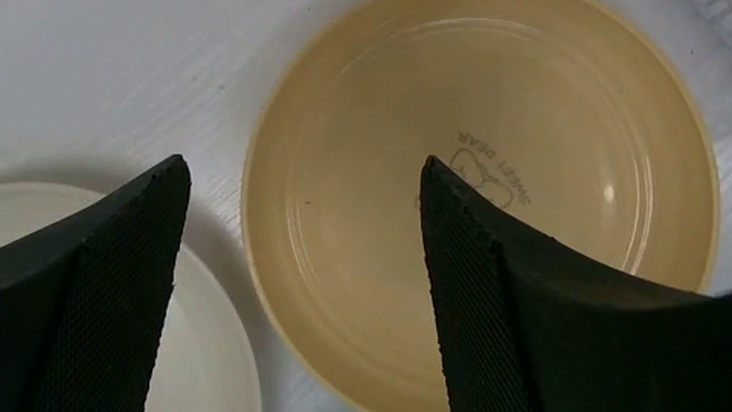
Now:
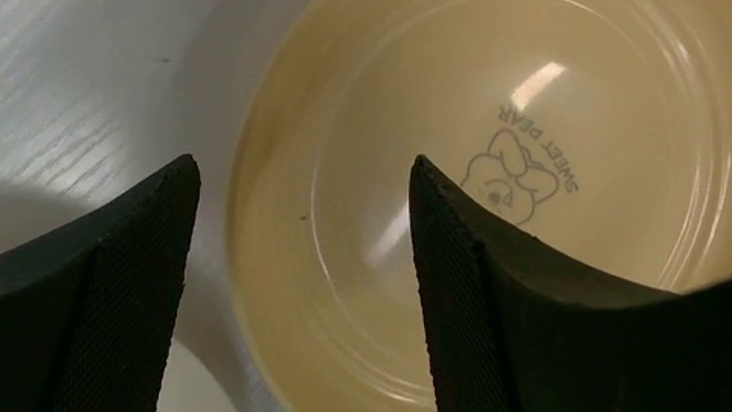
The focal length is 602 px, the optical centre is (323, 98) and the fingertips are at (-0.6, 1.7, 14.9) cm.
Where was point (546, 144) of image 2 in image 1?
[500, 163]
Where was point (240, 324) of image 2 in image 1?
[253, 280]
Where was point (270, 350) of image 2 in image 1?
[273, 297]
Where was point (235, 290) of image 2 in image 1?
[250, 255]
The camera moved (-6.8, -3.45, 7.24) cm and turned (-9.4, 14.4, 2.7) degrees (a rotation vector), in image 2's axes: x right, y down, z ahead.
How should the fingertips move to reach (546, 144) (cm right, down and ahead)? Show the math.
Match in image 1: (500, 163)
Lens distortion: small
With the camera's turn undone = (500, 163) rotated by (9.4, -14.4, -2.7) degrees = (344, 58)
Disparity in x = 344 - 546 = -202 px
Pixels from centre = 344 - 323 = 21 px
Depth = (focal length * move right - pixels from centre * move ahead) / disparity = (602 * (-6.8) - 21 * 7.24) / (-202) = (-4093.6 - 152.04) / (-202) = -4245.64 / (-202) = 21.0 cm
Right of the camera = (x - centre x) * depth / focal length = (546 - 323) * 21.0 / 602 = 7.8 cm
Down from the camera = (y - centre y) * depth / focal length = (144 - 98) * 21.0 / 602 = 1.6 cm
Offset = (right, down, depth) - fingertips = (7.8, 1.6, 21.0) - (-0.6, 1.7, 14.9) = (8.4, -0.1, 6.1) cm
Is that point where the fingertips would close? no
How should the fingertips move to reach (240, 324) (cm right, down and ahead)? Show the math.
Match in image 1: (253, 280)
Lens distortion: small
With the camera's turn undone = (253, 280) rotated by (9.4, -14.4, -2.7) degrees = (104, 190)
Disparity in x = 104 - 240 = -136 px
Pixels from centre = 104 - 323 = -219 px
Depth = (focal length * move right - pixels from centre * move ahead) / disparity = (602 * (-6.8) - (-219) * 7.24) / (-136) = (-4093.6 - (-1585.56)) / (-136) = -2508.04 / (-136) = 18.4 cm
Right of the camera = (x - centre x) * depth / focal length = (240 - 323) * 18.4 / 602 = -2.5 cm
Down from the camera = (y - centre y) * depth / focal length = (324 - 98) * 18.4 / 602 = 6.9 cm
Offset = (right, down, depth) - fingertips = (-2.5, 6.9, 18.4) - (-0.6, 1.7, 14.9) = (-1.9, 5.2, 3.5) cm
Is that point where the fingertips would close? no
